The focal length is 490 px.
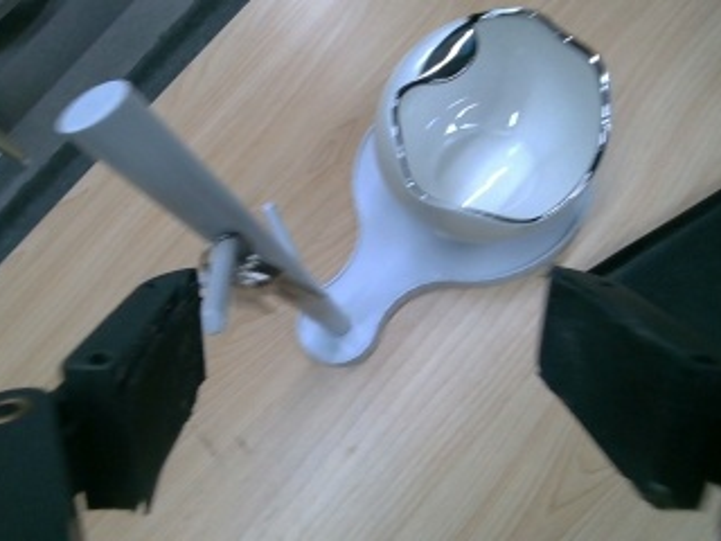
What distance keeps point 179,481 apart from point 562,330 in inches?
12.86

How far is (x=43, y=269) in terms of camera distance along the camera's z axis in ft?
1.384

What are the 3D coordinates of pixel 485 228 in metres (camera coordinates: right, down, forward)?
(0.070, -0.024, 0.284)

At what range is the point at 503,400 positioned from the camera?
318 mm

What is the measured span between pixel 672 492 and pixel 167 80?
148.9 cm

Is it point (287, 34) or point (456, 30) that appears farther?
point (287, 34)

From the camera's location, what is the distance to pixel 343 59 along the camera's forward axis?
0.432 meters

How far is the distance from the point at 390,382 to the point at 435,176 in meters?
0.148

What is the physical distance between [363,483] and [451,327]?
11.8cm

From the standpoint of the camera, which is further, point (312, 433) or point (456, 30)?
point (312, 433)

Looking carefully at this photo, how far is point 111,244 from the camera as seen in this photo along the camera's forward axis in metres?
0.416

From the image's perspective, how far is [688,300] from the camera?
0.303 m

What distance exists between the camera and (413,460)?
31.6 cm

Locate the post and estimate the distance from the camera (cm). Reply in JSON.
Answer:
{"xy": [192, 190], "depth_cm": 14.2}

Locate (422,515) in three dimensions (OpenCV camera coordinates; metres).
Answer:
(0.037, 0.151, 0.304)

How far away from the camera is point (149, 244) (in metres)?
0.408

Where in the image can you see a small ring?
(251, 271)

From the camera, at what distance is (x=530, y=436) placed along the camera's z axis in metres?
0.308

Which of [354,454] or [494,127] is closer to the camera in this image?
[354,454]
